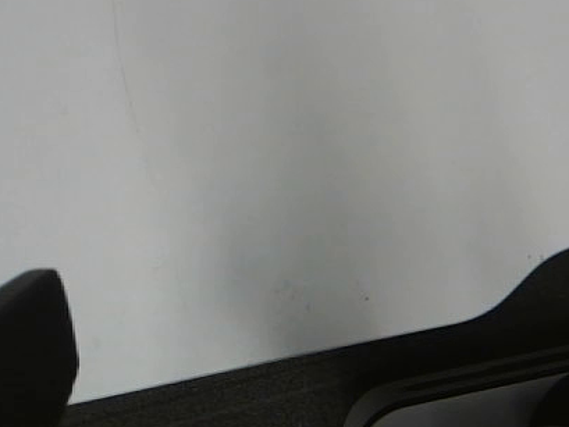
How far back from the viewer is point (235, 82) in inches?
12.65

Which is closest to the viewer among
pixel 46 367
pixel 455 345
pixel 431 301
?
pixel 46 367

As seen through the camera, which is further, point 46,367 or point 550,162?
point 550,162

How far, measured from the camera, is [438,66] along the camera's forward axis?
32.1cm

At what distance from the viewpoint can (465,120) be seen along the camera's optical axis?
1.050 feet

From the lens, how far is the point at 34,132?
32.0cm

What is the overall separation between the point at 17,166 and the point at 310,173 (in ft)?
0.43

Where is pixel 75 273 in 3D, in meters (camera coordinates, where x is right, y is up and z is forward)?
(-0.092, -0.026, 0.317)

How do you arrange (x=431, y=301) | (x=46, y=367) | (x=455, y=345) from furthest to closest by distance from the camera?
(x=455, y=345), (x=431, y=301), (x=46, y=367)

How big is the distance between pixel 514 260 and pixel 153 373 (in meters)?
0.17

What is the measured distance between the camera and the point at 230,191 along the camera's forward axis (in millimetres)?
319

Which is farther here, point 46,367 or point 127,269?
point 127,269

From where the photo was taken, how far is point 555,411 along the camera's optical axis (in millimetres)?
674

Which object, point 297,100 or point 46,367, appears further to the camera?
point 297,100

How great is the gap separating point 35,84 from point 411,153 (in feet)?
0.57

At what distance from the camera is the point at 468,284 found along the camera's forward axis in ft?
1.04

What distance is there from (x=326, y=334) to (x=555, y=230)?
11.9cm

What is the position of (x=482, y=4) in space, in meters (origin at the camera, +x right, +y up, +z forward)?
(0.096, 0.101, 0.323)

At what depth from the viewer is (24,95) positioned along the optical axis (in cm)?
32.1

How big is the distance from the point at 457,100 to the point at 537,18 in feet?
0.19

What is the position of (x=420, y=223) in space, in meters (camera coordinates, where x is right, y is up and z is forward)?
(0.064, -0.005, 0.318)

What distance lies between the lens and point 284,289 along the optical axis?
316mm

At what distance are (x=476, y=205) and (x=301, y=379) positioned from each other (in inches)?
30.89
